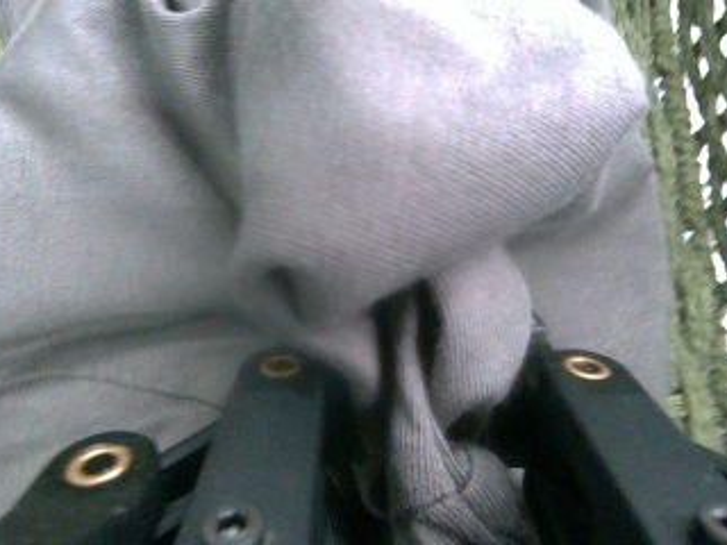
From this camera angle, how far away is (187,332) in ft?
0.315

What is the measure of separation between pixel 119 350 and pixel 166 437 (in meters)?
0.020

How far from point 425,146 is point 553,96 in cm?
2.0

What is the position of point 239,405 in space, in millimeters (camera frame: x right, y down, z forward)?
(-17, 18, 67)

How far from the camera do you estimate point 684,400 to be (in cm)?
13.4

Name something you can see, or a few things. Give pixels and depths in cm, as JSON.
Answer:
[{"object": "crumpled grey cloth", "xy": [326, 205], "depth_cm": 6.6}]

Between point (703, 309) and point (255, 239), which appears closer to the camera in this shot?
point (255, 239)

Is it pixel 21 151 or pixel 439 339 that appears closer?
pixel 439 339

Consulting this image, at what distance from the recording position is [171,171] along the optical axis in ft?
0.301

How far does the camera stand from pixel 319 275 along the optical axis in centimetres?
6.7

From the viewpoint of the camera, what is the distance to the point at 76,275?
3.60 inches

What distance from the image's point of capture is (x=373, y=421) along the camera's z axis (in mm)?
75

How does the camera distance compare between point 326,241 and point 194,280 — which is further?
point 194,280

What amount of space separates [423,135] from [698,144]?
12.8 cm

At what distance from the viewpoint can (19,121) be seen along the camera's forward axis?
94 mm

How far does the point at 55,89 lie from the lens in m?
0.093

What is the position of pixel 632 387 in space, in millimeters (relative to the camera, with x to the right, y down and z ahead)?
(38, 16, 71)
